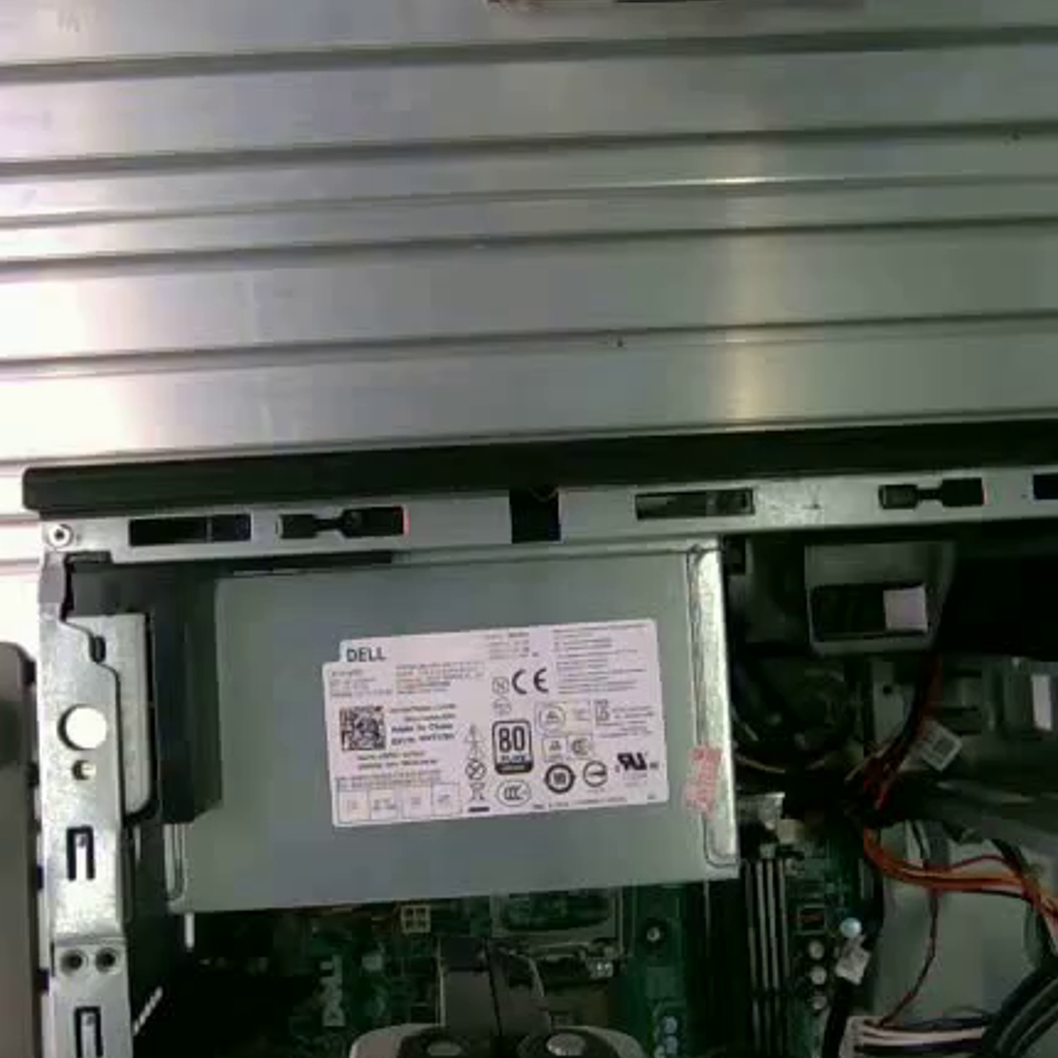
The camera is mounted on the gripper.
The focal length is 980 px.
How long is the power supply at pixel <458, 731> in reality? approx. 11.5 cm
check: width of the power supply at pixel <458, 731> < 5 cm? no
camera to the power supply at pixel <458, 731> distance pls approx. 22.2 cm
